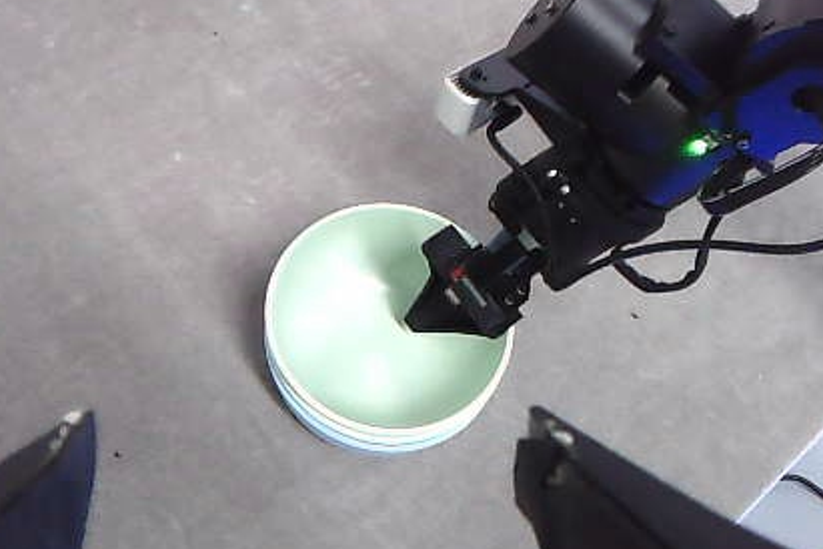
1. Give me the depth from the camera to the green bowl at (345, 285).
57.2 cm.
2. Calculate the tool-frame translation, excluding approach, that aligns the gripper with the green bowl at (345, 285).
2.3 cm to the right / 14.5 cm down.
